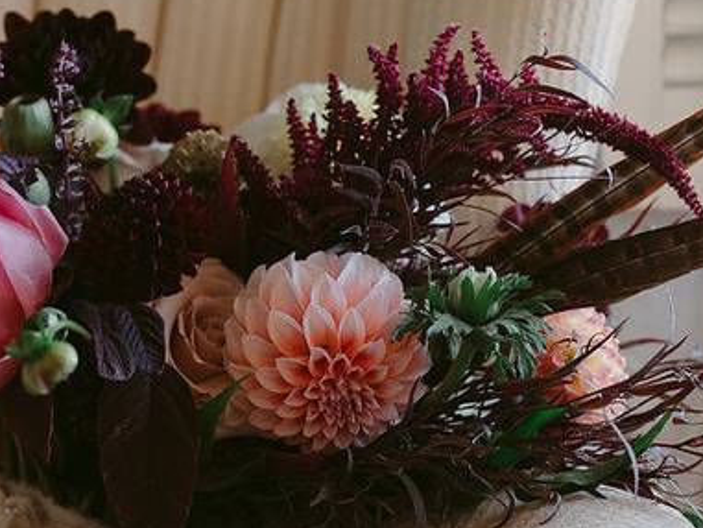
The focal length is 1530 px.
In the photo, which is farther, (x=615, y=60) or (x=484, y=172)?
(x=615, y=60)

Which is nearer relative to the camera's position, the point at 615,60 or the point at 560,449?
the point at 560,449

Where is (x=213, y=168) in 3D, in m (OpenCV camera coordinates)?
(-0.07, -0.05, 0.77)

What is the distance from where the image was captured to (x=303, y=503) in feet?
2.47

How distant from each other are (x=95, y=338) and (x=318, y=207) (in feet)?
0.42

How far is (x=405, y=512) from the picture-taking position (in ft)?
2.51

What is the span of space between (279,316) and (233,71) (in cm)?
54

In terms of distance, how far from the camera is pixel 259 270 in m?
0.71

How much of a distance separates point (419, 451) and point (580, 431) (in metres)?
0.08

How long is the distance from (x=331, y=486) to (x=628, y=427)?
0.47ft

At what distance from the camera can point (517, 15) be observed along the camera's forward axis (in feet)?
3.27

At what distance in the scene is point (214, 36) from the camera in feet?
3.91

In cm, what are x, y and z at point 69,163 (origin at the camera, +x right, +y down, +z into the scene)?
(-14, -5, 74)

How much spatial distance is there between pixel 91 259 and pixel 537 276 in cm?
22

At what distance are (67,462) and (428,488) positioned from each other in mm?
203

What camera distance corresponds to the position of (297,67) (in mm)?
1170

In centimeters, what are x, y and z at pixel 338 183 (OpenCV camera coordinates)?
(-1, -4, 73)

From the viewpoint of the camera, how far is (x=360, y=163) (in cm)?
73

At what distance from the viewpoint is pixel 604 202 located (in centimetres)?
75

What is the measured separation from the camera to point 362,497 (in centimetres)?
73
